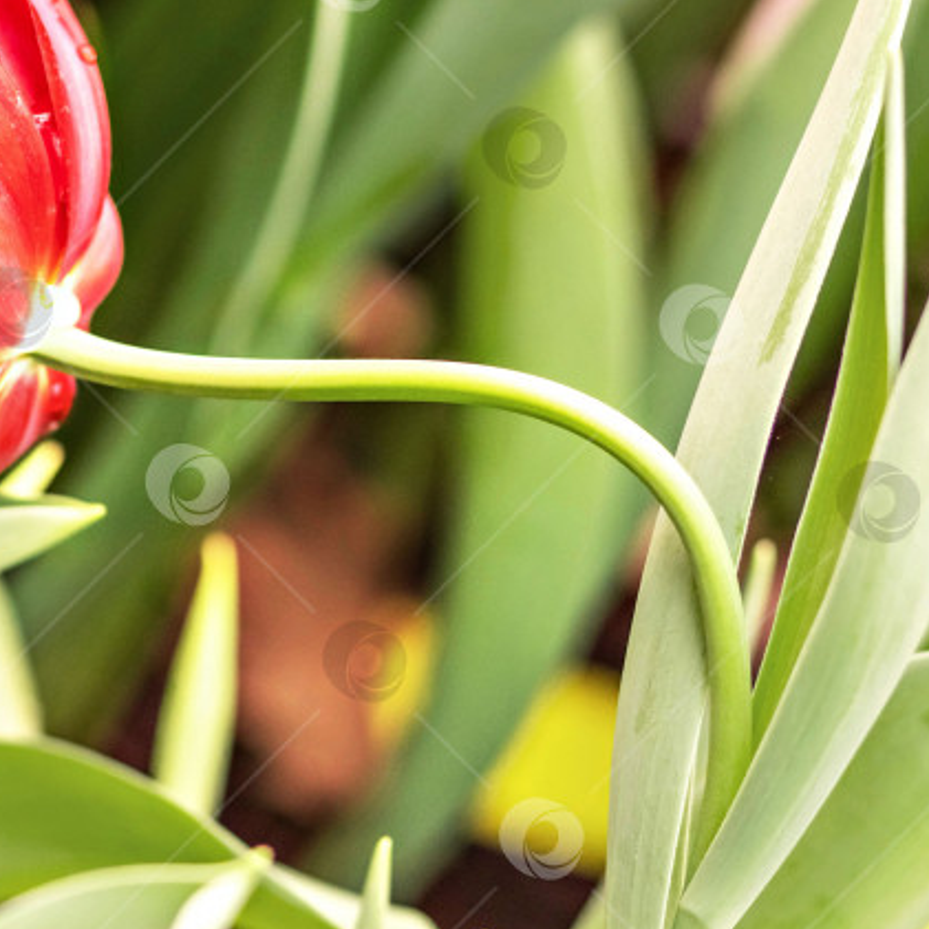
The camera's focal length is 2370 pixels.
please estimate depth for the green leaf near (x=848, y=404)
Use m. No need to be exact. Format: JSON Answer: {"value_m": 0.32}
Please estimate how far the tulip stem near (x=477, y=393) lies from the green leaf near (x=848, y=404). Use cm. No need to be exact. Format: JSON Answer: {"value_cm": 6}
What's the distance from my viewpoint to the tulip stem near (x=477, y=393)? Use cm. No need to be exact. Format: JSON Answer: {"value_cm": 28}
